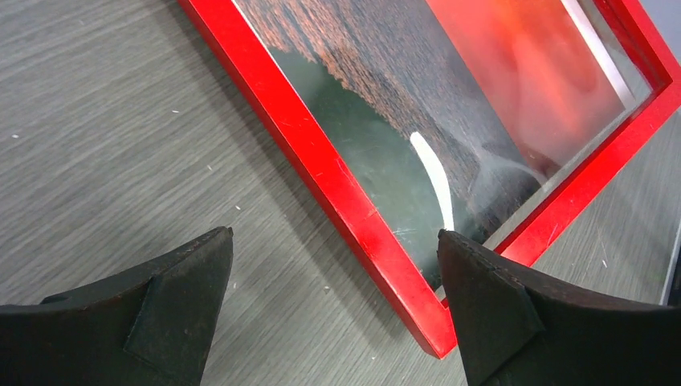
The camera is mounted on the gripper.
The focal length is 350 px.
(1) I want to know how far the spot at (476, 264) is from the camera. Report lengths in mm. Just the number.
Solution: 109
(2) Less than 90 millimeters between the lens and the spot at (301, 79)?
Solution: no
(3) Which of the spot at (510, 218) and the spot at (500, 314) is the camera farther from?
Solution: spot at (510, 218)
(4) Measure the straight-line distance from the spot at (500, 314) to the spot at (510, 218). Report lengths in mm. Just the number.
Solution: 178
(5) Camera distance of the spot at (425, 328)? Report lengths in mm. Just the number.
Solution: 193
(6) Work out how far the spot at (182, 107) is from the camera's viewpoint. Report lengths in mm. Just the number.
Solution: 193
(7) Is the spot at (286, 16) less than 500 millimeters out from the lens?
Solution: yes
